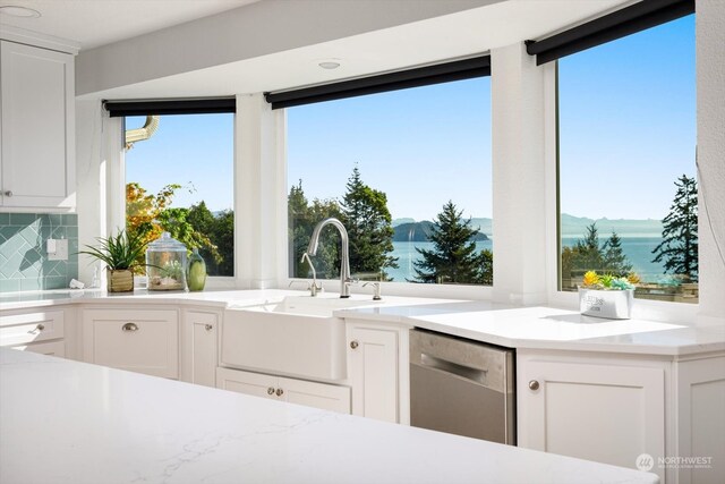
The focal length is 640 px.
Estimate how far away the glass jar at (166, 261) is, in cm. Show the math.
Opposite edges: (166, 231), (166, 291)
Physical span ≈ 35.0 cm
Apparent span = 291 − 231 = 60 px
Distance = focal length × physical span ÷ apparent span = 640 × 35.0 ÷ 60 = 373.3 cm
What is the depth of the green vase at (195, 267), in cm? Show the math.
Opposite edges: (197, 248), (196, 291)
Physical span ≈ 25.2 cm
Apparent span = √((197 − 196)² + (291 − 248)²) = 43 px
Distance = focal length × physical span ÷ apparent span = 640 × 25.2 ÷ 43 = 375.1 cm
